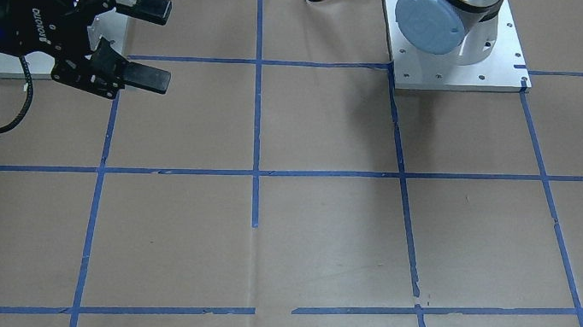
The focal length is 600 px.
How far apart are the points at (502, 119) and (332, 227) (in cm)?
37.9
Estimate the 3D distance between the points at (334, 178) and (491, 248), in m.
0.27
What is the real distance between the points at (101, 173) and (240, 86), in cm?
28.5
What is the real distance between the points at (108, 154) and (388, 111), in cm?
48.2
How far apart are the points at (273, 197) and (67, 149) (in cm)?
35.0
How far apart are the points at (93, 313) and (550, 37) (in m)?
0.97
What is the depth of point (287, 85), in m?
1.07
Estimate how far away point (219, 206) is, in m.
0.94
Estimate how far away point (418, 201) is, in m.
0.95
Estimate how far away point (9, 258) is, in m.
0.87
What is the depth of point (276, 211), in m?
0.94
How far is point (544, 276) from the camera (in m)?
0.90
